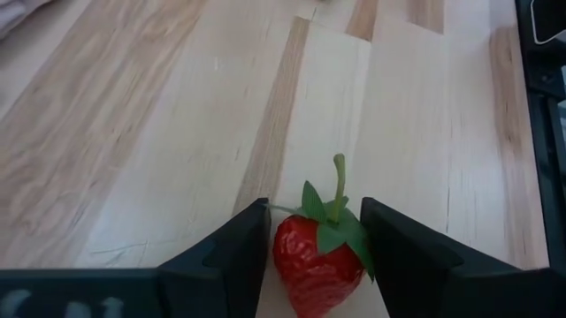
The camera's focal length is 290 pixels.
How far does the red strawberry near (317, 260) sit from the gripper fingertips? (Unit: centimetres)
2.4cm
